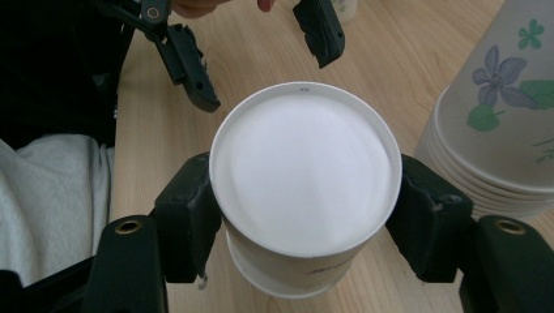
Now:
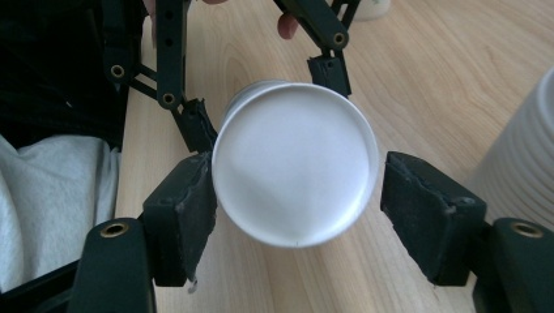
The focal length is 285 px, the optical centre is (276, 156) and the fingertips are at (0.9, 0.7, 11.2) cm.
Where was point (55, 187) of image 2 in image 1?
[54, 181]
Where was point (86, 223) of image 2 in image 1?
[86, 211]
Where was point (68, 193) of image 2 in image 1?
[67, 186]
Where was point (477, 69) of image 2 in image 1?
[425, 72]
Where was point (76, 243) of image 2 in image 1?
[78, 227]
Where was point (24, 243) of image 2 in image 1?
[33, 228]
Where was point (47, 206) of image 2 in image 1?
[49, 198]
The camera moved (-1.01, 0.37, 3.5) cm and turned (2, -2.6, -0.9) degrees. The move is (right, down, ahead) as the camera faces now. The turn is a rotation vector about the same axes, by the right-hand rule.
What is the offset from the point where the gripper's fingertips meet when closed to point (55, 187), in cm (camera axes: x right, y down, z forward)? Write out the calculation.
Same point in image 1: (54, 181)
Lens distortion: small
Without the rotation = (54, 181) rotated by (-2, 2.6, 0.9) degrees = (73, 187)
Shift in x = 73 − 55 = 18 px
Pixels from centre = 73 − 276 = -203 px
Depth = (focal length × move right − pixels from centre × move ahead) ÷ shift = (285 × (-1.01) − (-203) × 3.5) ÷ 18 = (-287.85 − (-710.5)) ÷ 18 = 422.65 ÷ 18 = 23.5 cm
Right of the camera ≈ -18.5 cm
Down from the camera ≈ 2.6 cm
Offset = (right, down, depth) − fingertips = (-18.5, 2.6, 23.5) − (0.9, 0.7, 11.2) = (-19.4, 1.9, 12.3) cm
Is that point where the fingertips would close? no
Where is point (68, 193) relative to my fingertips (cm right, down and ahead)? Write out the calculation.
Same point in image 1: (67, 186)
Lens distortion: small
Without the rotation = (67, 186) rotated by (-2, 2.6, 0.9) degrees = (85, 192)
Shift in x = 85 − 68 = 17 px
Pixels from centre = 85 − 276 = -191 px
Depth = (focal length × move right − pixels from centre × move ahead) ÷ shift = (285 × (-1.01) − (-191) × 3.5) ÷ 17 = (-287.85 − (-668.5)) ÷ 17 = 380.65 ÷ 17 = 22.4 cm
Right of the camera ≈ -16.5 cm
Down from the camera ≈ 3.0 cm
Offset = (right, down, depth) − fingertips = (-16.5, 3.0, 22.4) − (0.9, 0.7, 11.2) = (-17.4, 2.3, 11.2) cm
Is that point where the fingertips would close? no
